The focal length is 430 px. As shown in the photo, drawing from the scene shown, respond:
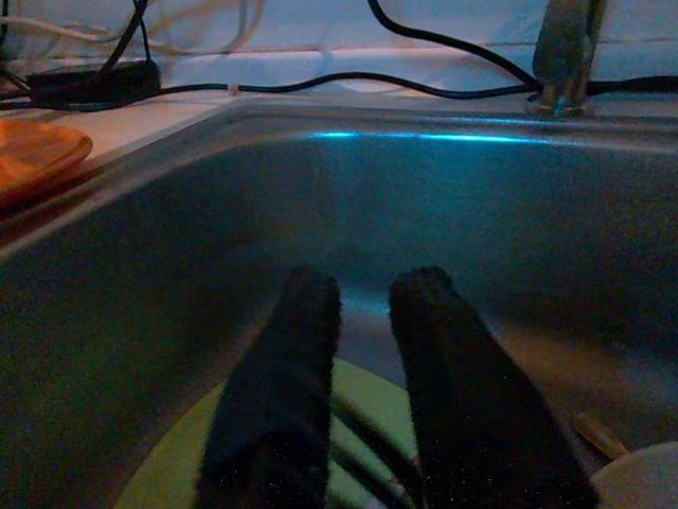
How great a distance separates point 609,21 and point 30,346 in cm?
40.9

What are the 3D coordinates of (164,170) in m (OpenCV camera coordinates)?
(-0.115, -0.054, 0.280)

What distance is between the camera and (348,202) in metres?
0.326

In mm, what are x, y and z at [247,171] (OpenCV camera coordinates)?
(-67, -59, 313)

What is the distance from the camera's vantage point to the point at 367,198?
321mm

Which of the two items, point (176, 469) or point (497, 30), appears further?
point (497, 30)

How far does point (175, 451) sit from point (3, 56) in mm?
573

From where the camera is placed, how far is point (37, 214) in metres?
0.221

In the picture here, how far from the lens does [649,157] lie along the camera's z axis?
238mm

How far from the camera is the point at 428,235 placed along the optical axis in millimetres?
314

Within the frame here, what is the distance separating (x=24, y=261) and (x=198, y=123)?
0.179 metres

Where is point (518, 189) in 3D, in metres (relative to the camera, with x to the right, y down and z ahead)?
(0.117, -0.040, 0.275)

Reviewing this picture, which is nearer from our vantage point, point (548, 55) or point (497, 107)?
point (548, 55)

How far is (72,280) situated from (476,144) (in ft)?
0.832

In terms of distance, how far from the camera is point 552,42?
0.814ft

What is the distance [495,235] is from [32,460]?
0.980 ft

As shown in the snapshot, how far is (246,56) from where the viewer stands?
1.376 ft

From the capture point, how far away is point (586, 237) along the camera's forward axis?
26.7cm

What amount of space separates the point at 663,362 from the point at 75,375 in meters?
0.361

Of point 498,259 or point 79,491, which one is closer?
point 79,491

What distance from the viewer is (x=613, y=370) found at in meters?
0.291
